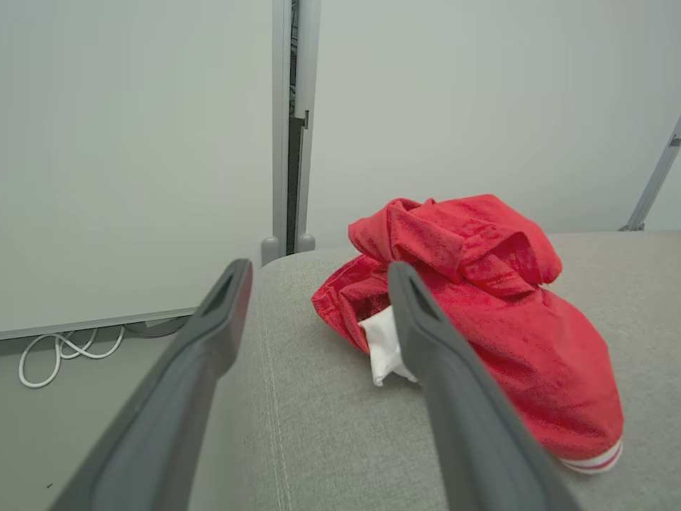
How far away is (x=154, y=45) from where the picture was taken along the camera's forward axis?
506mm

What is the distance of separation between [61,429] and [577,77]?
1.259 m

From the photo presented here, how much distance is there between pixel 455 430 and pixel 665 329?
42.8cm

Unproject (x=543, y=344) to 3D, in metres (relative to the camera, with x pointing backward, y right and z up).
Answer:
(-0.214, 0.123, -0.054)

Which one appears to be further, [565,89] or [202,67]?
[565,89]

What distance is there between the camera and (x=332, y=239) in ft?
2.615

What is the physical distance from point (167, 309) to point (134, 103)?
1.386 feet

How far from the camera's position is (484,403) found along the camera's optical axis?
6.3 cm

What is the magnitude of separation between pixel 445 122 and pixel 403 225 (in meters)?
0.576

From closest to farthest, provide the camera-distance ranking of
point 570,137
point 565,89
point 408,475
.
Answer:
point 408,475 < point 565,89 < point 570,137

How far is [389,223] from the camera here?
0.257 m

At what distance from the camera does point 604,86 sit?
81.2 centimetres

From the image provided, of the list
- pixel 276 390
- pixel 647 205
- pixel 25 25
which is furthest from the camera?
pixel 647 205

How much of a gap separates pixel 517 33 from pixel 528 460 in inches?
33.27

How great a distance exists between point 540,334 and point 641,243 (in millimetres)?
499

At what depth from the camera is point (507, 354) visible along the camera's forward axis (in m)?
0.215

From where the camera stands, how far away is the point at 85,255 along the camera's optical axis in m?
0.624

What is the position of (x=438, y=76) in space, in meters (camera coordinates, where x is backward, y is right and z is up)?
(-0.675, 0.190, 0.350)

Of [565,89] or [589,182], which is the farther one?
[589,182]

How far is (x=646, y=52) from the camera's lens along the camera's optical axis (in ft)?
2.616

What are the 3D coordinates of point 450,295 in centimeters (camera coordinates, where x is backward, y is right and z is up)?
(-25.2, 7.9, -2.9)

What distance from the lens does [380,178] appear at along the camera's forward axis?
754mm

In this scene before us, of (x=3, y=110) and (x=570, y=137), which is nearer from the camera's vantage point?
(x=3, y=110)
